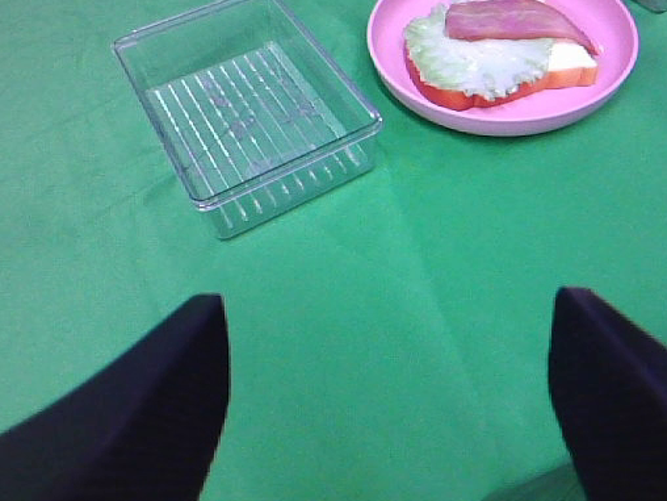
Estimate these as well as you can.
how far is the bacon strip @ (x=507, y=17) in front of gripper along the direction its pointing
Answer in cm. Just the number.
42.5

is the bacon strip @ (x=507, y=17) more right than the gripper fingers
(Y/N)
Y

